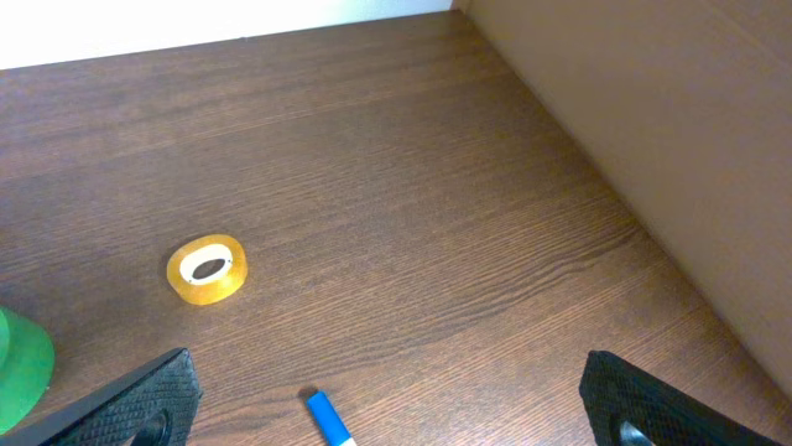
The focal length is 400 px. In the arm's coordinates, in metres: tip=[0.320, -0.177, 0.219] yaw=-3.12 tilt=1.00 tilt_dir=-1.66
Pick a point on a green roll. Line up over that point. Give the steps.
Green roll: pixel (26, 345)
Going straight down, the gripper lands at: (336, 439)
Error right in the picture ~ -0.206 m
Error up in the picture ~ 0.047 m
Picture right, in the arm's axes = (cos(yaw), sin(yaw)) = (cos(-3.12), sin(-3.12)) = (-1.000, -0.022)
Picture up, in the arm's axes = (-sin(yaw), cos(yaw)) = (0.022, -1.000)
Move = error right * picture right + error up * picture up = -0.206 * (-1.000, -0.022) + 0.047 * (0.022, -1.000) = (0.207, -0.042) m
New position = tip + move = (0.320, -0.177) + (0.207, -0.042) = (0.527, -0.219) m
Length of the move = sqrt(0.207**2 + (-0.042)**2) = 0.211 m
Lined up to begin with (within 0.02 m)? 0.211 >= 0.02, so no
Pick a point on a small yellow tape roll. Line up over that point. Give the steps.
Small yellow tape roll: pixel (204, 290)
Going straight down, the gripper lands at: (336, 439)
Error right in the picture ~ -0.111 m
Error up in the picture ~ 0.099 m
Picture right, in the arm's axes = (cos(yaw), sin(yaw)) = (cos(-3.12), sin(-3.12)) = (-1.000, -0.022)
Picture up, in the arm's axes = (-sin(yaw), cos(yaw)) = (0.022, -1.000)
Move = error right * picture right + error up * picture up = -0.111 * (-1.000, -0.022) + 0.099 * (0.022, -1.000) = (0.113, -0.097) m
New position = tip + move = (0.320, -0.177) + (0.113, -0.097) = (0.433, -0.274) m
Length of the move = sqrt(0.113**2 + (-0.097)**2) = 0.149 m
Lined up to begin with (within 0.02 m)? 0.149 >= 0.02, so no
